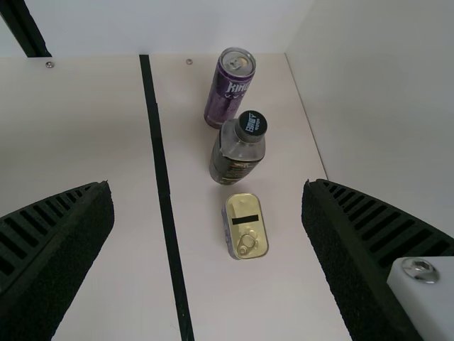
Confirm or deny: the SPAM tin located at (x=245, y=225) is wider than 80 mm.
No.
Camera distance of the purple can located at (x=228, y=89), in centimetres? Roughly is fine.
That's 42 cm.
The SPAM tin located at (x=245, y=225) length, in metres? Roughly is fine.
That's around 0.10 m.
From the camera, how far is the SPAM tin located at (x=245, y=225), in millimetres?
It's about 429 mm away.
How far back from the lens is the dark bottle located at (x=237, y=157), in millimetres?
The camera is 384 mm from the dark bottle located at (x=237, y=157).
